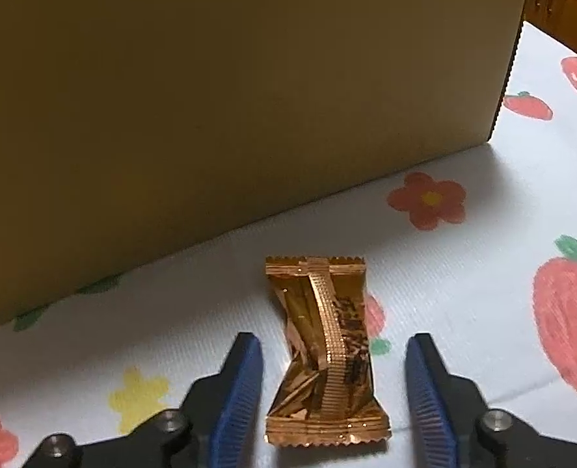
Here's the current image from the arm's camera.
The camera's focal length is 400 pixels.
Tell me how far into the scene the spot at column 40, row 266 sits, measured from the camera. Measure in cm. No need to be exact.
Around 13 cm.
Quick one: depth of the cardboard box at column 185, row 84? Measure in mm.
Close to 106 mm.
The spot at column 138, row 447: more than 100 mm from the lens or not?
No.
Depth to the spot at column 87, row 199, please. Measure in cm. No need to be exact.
Estimated at 12 cm.
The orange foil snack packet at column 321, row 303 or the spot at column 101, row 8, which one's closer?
The spot at column 101, row 8 is nearer the lens.
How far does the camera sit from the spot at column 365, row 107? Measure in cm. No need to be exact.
Roughly 14 cm from the viewpoint.
